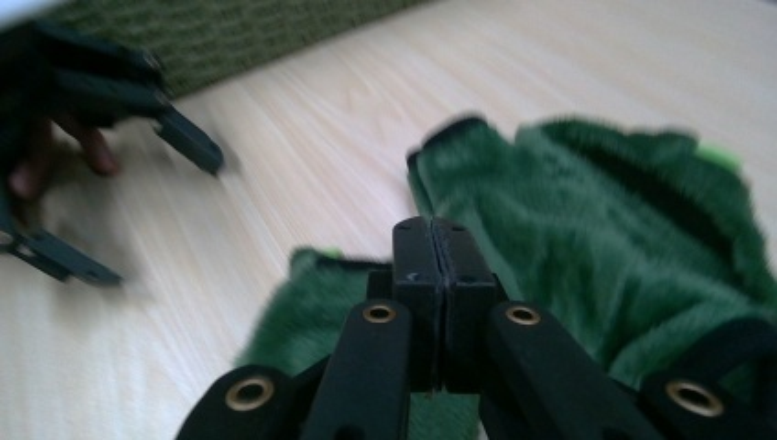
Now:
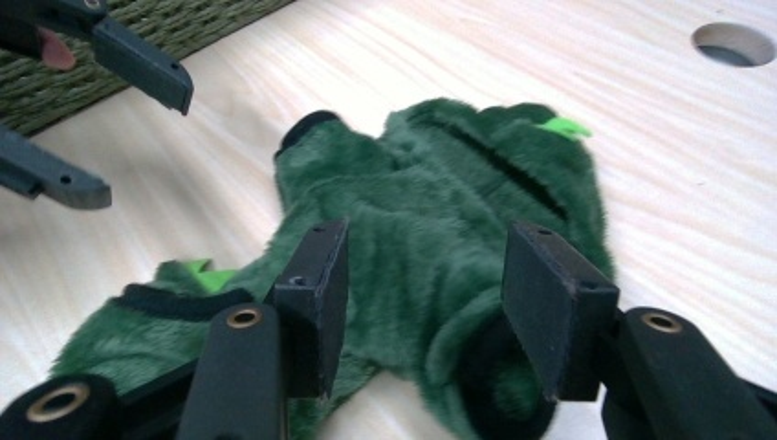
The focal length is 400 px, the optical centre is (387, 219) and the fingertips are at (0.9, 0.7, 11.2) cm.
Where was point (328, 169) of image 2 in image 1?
[484, 172]
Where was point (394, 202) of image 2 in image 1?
[555, 210]
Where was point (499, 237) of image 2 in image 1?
[662, 255]
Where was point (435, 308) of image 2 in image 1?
[624, 319]
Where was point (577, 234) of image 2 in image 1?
[746, 264]
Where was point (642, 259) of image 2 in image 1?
out of view
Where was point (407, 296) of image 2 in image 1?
[591, 303]
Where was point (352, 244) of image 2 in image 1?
[517, 247]
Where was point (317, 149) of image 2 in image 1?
[471, 153]
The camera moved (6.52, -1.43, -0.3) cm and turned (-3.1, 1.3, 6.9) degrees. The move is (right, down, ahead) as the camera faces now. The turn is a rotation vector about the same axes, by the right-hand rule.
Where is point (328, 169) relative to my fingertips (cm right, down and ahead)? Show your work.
In image 1: (484, 172)
Lens distortion: small
Without the rotation = (484, 172) rotated by (3.1, -1.3, -6.9) degrees = (468, 139)
Parallax in x = 468 − 328 = 140 px
Pixels from centre = 468 − 387 = 81 px
Depth = (focal length × move right − pixels from centre × move ahead) / parallax = (400 × 6.52 − 81 × (-0.3)) / 140 = (2608 − (-24.3)) / 140 = 2632.3 / 140 = 18.8 cm
Right of the camera = (x − centre x) × depth / focal length = (328 − 387) × 18.8 / 400 = -2.8 cm
Down from the camera = (y − centre y) × depth / focal length = (169 − 219) × 18.8 / 400 = -2.4 cm
Offset = (right, down, depth) − fingertips = (-2.8, -2.4, 18.8) − (0.9, 0.7, 11.2) = (-3.7, -3.1, 7.6) cm
Would closing now pinch that exact spot? no
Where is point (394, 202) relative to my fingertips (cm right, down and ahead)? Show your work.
In image 1: (555, 210)
Lens distortion: small
Without the rotation = (555, 210) rotated by (3.1, -1.3, -6.9) degrees = (542, 169)
Parallax in x = 542 − 394 = 148 px
Pixels from centre = 542 − 387 = 155 px
Depth = (focal length × move right − pixels from centre × move ahead) / parallax = (400 × 6.52 − 155 × (-0.3)) / 148 = (2608 − (-46.5)) / 148 = 2654.5 / 148 = 17.9 cm
Right of the camera = (x − centre x) × depth / focal length = (394 − 387) × 17.9 / 400 = 0.3 cm
Down from the camera = (y − centre y) × depth / focal length = (202 − 219) × 17.9 / 400 = -0.8 cm
Offset = (right, down, depth) − fingertips = (0.3, -0.8, 17.9) − (0.9, 0.7, 11.2) = (-0.6, -1.5, 6.7) cm
Would closing now pinch that exact spot? no
